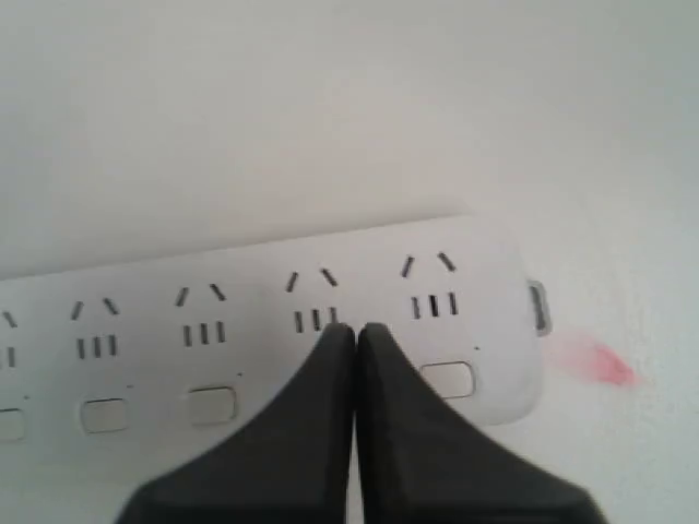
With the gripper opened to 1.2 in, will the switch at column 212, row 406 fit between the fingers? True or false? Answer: True
